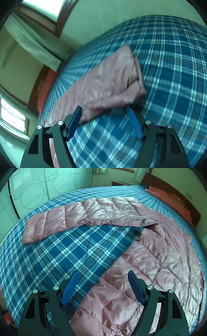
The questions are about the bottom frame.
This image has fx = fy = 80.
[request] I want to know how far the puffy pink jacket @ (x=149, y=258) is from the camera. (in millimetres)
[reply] 163mm
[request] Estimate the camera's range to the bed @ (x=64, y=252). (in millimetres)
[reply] 162mm
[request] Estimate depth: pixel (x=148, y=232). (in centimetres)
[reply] 19.2cm
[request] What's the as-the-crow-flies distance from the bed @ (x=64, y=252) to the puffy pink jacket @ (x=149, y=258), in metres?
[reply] 0.190m
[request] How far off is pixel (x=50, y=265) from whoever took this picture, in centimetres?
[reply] 14.1cm
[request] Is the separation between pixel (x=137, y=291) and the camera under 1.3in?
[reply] no
